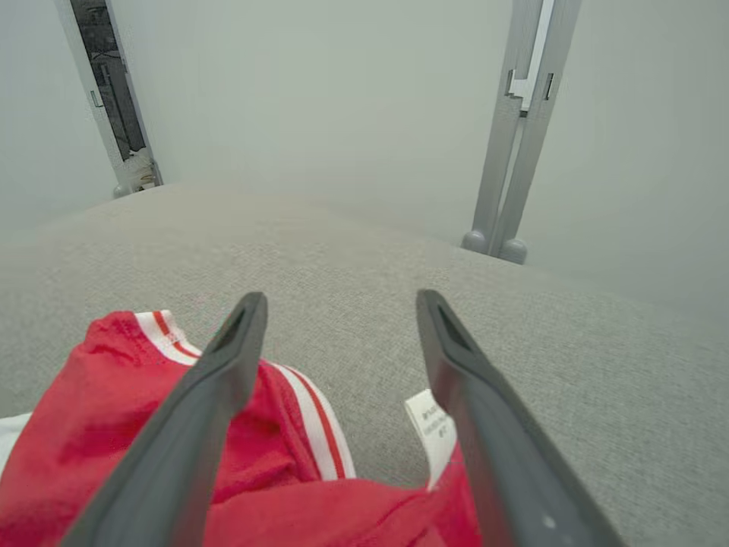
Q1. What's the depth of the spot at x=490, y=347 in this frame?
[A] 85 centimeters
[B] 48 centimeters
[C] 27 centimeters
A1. C

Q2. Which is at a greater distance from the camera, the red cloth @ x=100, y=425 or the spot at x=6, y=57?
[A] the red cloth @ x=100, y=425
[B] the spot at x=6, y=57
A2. B

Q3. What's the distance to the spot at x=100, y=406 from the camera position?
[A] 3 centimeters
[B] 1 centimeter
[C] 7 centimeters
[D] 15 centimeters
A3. D

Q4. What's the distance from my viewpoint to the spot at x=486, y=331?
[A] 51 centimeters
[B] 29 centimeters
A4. B

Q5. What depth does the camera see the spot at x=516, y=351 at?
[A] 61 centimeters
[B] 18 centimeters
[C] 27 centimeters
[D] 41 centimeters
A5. C

